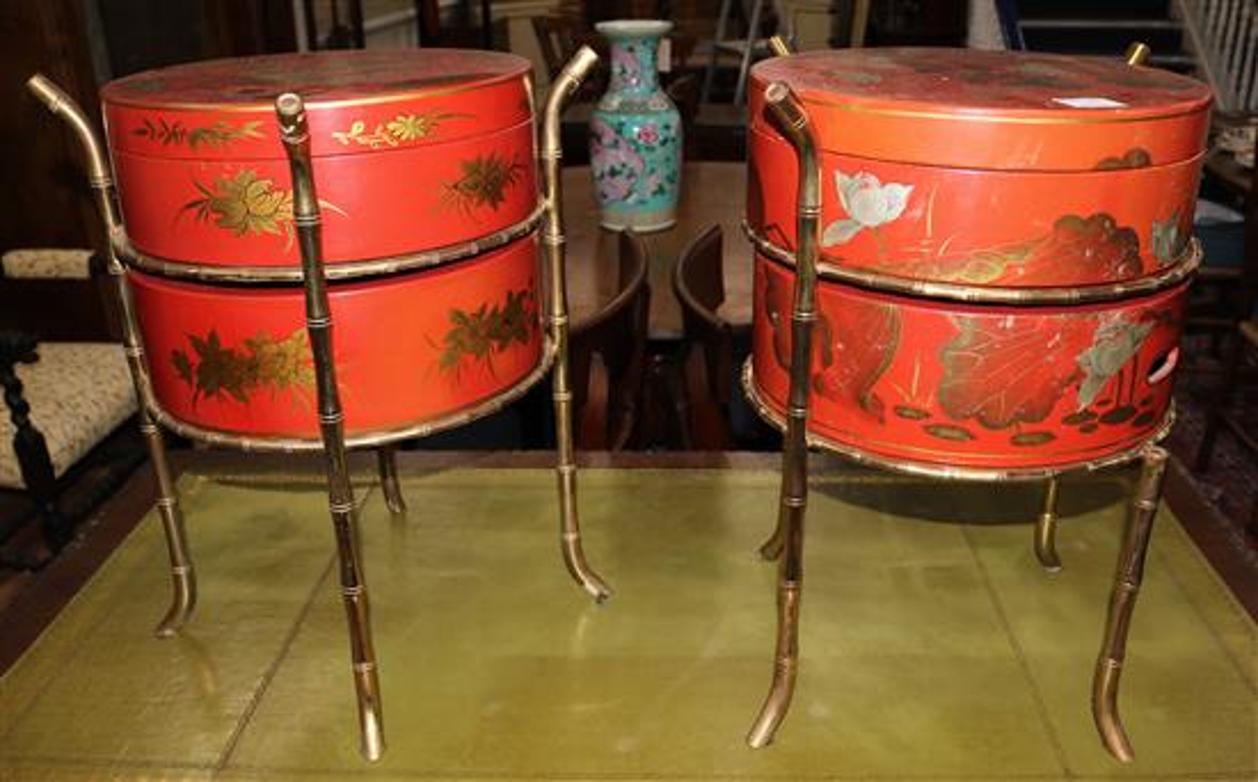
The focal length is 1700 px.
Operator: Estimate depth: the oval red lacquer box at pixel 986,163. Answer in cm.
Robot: 138.0 cm
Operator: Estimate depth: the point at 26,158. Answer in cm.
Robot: 291.6 cm
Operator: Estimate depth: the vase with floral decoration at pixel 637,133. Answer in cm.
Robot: 284.6 cm
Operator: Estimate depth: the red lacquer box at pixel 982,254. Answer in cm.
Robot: 140.5 cm
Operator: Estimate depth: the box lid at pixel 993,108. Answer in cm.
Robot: 137.4 cm
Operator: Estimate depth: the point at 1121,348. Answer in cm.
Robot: 146.0 cm
